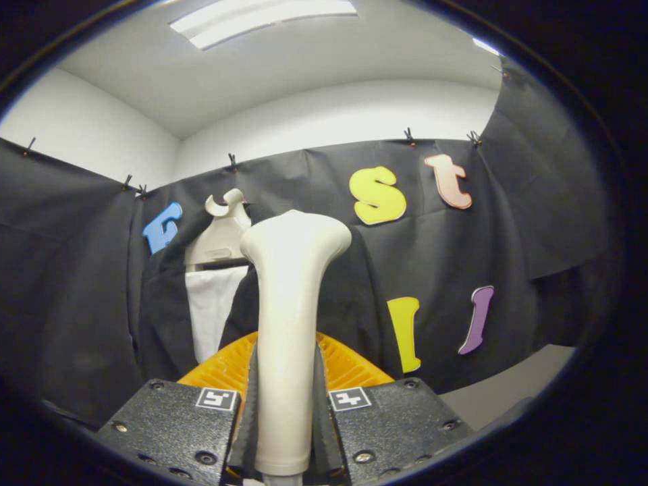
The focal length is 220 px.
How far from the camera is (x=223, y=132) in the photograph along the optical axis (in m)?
1.46

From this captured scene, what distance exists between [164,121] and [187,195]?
139.0cm

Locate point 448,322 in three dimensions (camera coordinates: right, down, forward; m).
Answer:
(0.448, 0.306, 0.615)

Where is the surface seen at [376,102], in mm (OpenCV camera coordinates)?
(408, -1080, 1144)

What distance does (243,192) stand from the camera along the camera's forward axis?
0.87m

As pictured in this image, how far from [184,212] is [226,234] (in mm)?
698

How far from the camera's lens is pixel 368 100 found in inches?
45.98

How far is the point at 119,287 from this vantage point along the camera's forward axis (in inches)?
23.79

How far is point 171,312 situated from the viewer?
25.9 centimetres

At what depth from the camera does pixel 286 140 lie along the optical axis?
1.23m

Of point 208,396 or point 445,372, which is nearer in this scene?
point 208,396

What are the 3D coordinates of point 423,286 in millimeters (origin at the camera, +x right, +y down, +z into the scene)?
(341, 163, 666)

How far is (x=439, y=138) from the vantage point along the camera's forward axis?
915 millimetres

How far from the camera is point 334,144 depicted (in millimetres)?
903

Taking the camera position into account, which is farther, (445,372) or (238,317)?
(445,372)

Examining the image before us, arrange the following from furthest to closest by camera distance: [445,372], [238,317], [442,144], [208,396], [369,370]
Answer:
[442,144], [445,372], [238,317], [369,370], [208,396]

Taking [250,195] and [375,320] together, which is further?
[250,195]

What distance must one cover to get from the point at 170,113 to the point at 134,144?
19.91 inches

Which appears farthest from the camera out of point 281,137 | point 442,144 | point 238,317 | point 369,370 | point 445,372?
point 281,137

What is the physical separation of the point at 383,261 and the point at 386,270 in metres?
0.04

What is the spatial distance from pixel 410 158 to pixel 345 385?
3.182 ft

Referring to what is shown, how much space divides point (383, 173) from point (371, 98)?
2.994 feet

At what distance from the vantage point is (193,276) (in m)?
0.28
